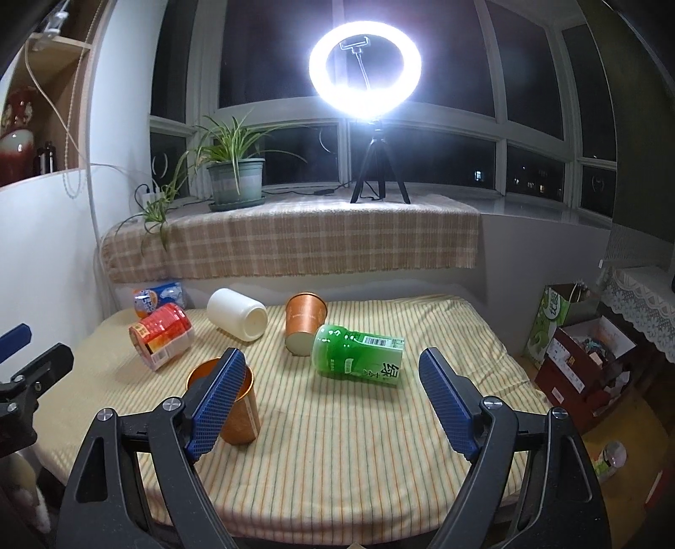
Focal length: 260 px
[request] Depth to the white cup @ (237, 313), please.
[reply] Around 39.1 centimeters.
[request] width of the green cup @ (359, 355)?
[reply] Around 6.4 centimeters.
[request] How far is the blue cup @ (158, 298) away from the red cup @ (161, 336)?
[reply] Around 19.4 centimeters.
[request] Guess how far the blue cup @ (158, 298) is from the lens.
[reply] Around 47.4 centimeters.
